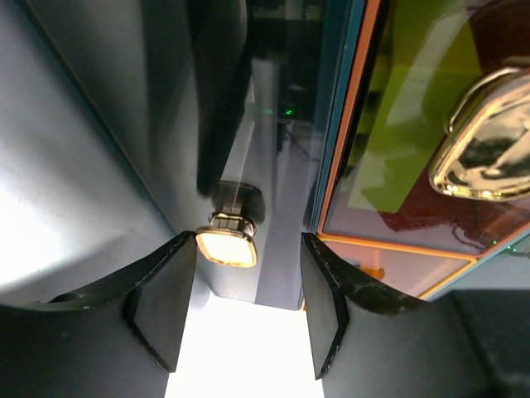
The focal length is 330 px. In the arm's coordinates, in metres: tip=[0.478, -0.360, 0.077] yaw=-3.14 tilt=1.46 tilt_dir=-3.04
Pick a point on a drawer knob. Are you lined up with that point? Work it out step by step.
Drawer knob: at (228, 246)
Going straight down, the gripper lands at: (247, 238)
Offset right in the picture ~ -0.009 m
Offset up in the picture ~ 0.005 m, ignoring height (the point only appears below the landing spot because of the viewpoint)
Picture right, in the arm's axes = (cos(yaw), sin(yaw)) = (cos(-3.14), sin(-3.14)) = (-1.000, -0.002)
Picture up, in the arm's axes = (-sin(yaw), cos(yaw)) = (0.002, -1.000)
Move = offset right * picture right + offset up * picture up = -0.009 * (-1.000, -0.002) + 0.005 * (0.002, -1.000) = (0.009, -0.005) m
Target = tip + move = (0.478, -0.360) + (0.009, -0.005) = (0.487, -0.365) m
Distance to move = sqrt(0.009**2 + (-0.005)**2) = 0.010 m
Lined up (within 0.02 m)? 0.010 < 0.02, so yes
